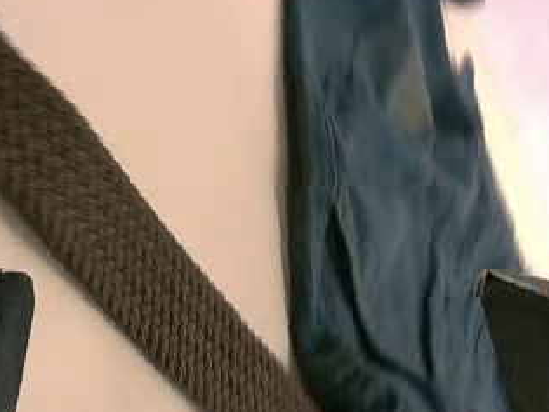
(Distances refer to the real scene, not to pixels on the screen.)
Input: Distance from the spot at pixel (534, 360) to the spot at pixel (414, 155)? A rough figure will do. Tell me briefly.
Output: I get 282 millimeters.
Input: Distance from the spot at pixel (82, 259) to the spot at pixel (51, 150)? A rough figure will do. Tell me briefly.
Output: I get 26 millimeters.
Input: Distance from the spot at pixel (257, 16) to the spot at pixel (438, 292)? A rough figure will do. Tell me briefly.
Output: I get 167 millimeters.
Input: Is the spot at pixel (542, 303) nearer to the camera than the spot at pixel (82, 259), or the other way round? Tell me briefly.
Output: Closer: the spot at pixel (542, 303)
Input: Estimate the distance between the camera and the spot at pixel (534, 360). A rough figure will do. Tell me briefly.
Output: Its depth is about 89 millimeters.
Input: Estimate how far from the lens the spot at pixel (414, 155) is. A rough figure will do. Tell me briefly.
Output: Its depth is about 366 millimeters.
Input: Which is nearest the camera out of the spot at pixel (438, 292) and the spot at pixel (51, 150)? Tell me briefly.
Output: I'd say the spot at pixel (51, 150).
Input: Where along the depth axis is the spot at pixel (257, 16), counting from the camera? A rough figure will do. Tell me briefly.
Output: About 272 millimeters.
